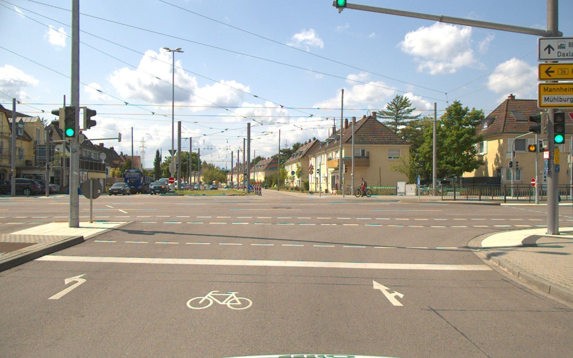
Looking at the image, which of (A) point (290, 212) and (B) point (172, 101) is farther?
(B) point (172, 101)

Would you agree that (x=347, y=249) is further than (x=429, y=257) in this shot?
Yes

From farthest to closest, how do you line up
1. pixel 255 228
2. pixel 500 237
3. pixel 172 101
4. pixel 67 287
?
pixel 172 101, pixel 255 228, pixel 500 237, pixel 67 287

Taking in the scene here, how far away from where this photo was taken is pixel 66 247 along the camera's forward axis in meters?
9.68

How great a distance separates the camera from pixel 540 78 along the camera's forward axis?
12926 mm

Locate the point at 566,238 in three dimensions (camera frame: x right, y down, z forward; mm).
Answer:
(6890, 1498, 12063)

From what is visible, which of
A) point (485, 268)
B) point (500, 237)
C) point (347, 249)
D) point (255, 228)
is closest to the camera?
point (485, 268)

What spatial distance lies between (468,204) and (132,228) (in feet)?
53.8

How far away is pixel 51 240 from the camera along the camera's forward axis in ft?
32.5

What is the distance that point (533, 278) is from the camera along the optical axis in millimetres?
7526

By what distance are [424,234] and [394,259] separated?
14.1ft

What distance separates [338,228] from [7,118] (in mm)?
53959

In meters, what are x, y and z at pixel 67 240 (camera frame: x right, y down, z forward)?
(-4.69, 1.28, 10.10)

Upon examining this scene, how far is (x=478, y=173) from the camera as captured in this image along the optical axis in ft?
177

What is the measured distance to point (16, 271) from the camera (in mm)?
7469

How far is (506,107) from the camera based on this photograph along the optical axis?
5237cm

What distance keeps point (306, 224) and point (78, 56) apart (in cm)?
804

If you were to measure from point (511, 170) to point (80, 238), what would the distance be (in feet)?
141

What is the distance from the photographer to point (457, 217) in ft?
57.9

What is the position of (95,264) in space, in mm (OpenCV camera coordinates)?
(-3298, 1410, 8098)

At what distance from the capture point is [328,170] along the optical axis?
72.9 meters

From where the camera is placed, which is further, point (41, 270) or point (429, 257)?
point (429, 257)

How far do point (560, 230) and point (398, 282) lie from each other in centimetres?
905
